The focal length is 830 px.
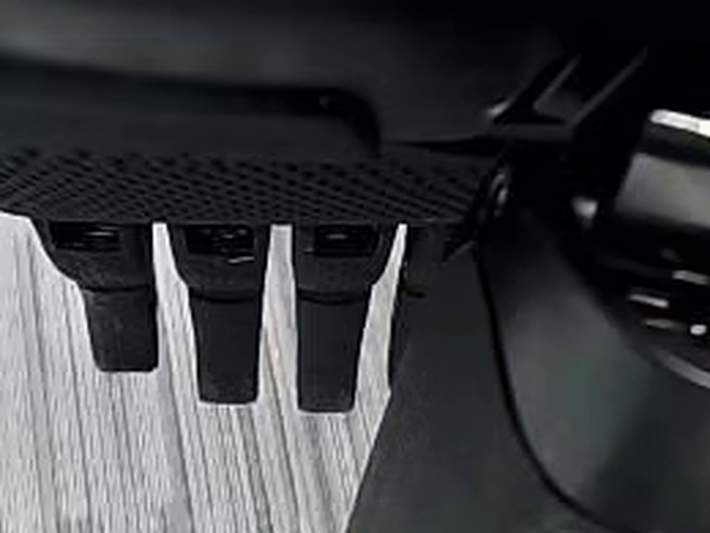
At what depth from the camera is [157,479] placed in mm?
555

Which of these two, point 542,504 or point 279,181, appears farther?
point 279,181

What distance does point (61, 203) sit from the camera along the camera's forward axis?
8.7 cm

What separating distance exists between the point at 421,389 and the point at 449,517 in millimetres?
11

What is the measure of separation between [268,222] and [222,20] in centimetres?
4.2

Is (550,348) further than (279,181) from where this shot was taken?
No

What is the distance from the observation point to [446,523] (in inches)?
2.46

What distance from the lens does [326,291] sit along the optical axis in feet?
0.456

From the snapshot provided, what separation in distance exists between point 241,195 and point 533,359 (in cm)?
3.8

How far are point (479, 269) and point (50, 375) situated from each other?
583 mm

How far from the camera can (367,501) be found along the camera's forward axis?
7.3 cm

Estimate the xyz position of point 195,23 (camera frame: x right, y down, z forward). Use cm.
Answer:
(-1.0, -1.5, 5.3)

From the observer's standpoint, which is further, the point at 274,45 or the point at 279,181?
the point at 279,181

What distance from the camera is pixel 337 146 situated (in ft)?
0.216

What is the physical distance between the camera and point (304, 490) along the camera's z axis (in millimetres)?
545

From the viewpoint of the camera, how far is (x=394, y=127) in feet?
0.206

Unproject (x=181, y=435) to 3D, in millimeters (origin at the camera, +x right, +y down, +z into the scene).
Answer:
(-122, 119, 566)

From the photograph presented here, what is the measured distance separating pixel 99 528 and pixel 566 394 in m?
0.552

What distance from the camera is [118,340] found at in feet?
0.516

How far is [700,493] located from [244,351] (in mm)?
127

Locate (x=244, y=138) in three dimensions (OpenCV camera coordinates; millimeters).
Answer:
(-9, -10, 64)
